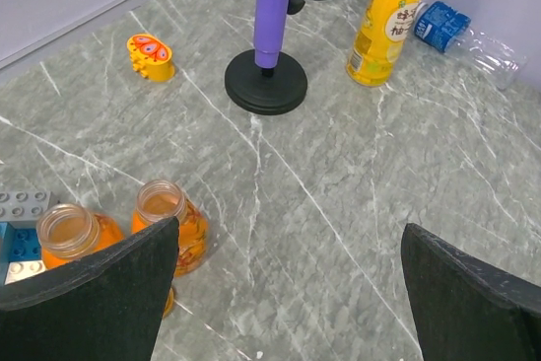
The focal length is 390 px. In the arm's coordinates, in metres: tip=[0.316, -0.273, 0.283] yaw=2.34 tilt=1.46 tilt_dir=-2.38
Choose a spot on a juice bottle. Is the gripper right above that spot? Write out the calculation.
Juice bottle: pixel (73, 232)
Where the gripper would land: (258, 352)
Error right in the image ≈ -0.154 m
Error up in the image ≈ 0.062 m
Image right, in the arm's axes = (cos(yaw), sin(yaw)) = (cos(2.34), sin(2.34)) = (-0.696, 0.718)
Image up, in the arm's axes = (-sin(yaw), cos(yaw)) = (-0.718, -0.696)
Move = error right × image right + error up × image up = -0.154 × (-0.696, 0.718) + 0.062 × (-0.718, -0.696) = (0.063, -0.154) m
New position = tip + move = (0.316, -0.273) + (0.063, -0.154) = (0.379, -0.427) m
Length of the move = √(0.063² + (-0.154)²) = 0.166 m
Lined up (within 0.02 m)? 0.166 ≥ 0.02, so no
